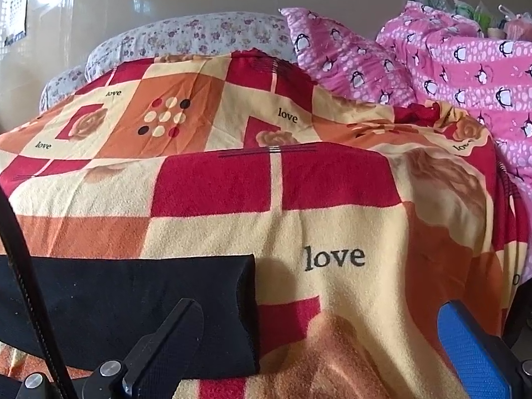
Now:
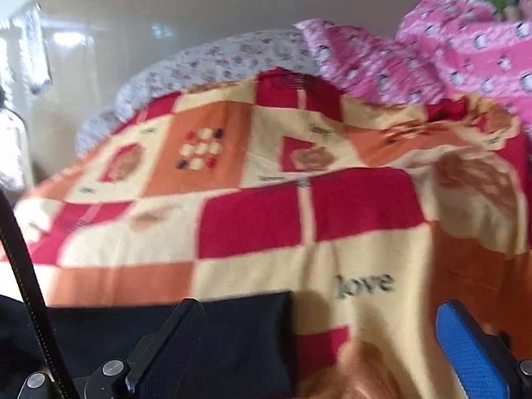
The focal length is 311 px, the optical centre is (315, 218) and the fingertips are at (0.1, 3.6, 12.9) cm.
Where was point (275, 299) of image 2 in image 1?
[237, 265]
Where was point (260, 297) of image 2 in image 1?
[219, 261]
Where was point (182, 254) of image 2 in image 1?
[136, 209]
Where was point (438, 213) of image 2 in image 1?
[413, 196]
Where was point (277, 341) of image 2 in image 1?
[238, 311]
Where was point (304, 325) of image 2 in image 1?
[266, 294]
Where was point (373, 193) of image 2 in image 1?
[348, 169]
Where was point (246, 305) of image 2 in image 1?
[203, 268]
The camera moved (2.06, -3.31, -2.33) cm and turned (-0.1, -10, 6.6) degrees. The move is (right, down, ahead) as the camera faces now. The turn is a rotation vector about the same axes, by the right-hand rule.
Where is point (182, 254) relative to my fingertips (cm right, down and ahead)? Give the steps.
Same point in image 1: (136, 209)
Lens distortion: large, but it mostly cancels out here
Without the rotation = (136, 209) rotated by (0.1, 10, -6.6) degrees = (202, 225)
Parallax in y = 225 - 254 = -29 px
Pixels from centre = 225 - 218 = 7 px
Depth = (focal length * move down - pixels from centre * move ahead) / parallax = (311 * (-3.31) - 7 * (-2.33)) / (-29) = (-1029.41 - (-16.31)) / (-29) = -1013.1 / (-29) = 34.9 cm
Right of the camera ≈ -16.0 cm
Down from the camera ≈ 4.3 cm
Offset = (right, down, depth) - fingertips = (-16.0, 4.3, 34.9) - (0.1, 3.6, 12.9) = (-16.1, 0.7, 22.0) cm
Is that point where the fingertips would close? no
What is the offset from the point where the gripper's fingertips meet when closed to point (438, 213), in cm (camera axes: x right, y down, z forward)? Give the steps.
Same point in image 1: (413, 196)
Lens distortion: too large to triangulate
Depth ≈ 32.3 cm
Right of the camera ≈ 13.5 cm
Down from the camera ≈ -0.6 cm
Offset = (right, down, depth) - fingertips = (13.5, -0.6, 32.3) - (0.1, 3.6, 12.9) = (13.4, -4.2, 19.4) cm
Is that point where the fingertips would close? no
